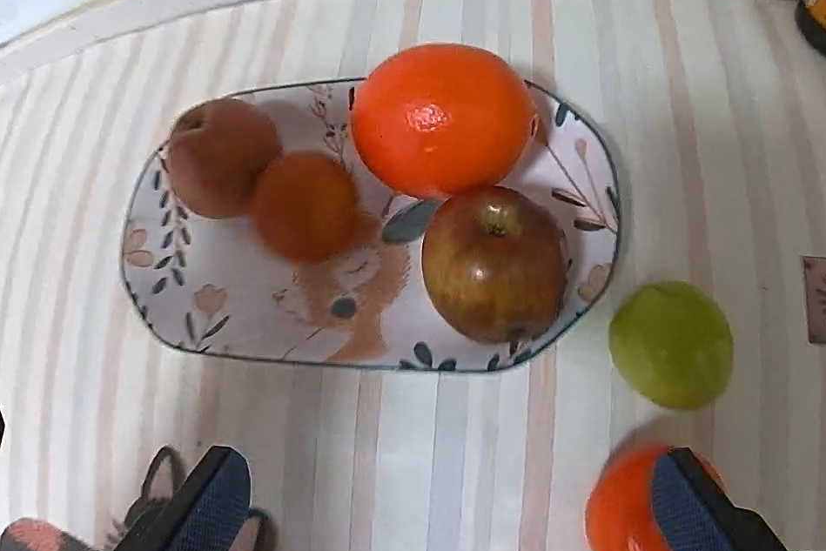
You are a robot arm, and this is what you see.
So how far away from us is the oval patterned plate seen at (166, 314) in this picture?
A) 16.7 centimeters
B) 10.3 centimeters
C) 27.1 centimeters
C
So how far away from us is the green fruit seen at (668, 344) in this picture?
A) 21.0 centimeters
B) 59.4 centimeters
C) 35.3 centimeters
A
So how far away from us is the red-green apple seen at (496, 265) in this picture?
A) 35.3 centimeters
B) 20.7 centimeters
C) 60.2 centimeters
B
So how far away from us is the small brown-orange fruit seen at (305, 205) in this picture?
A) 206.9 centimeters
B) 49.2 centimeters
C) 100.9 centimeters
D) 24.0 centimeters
D
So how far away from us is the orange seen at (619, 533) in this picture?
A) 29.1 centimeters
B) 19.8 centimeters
B
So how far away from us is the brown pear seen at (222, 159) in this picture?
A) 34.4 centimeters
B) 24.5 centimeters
B
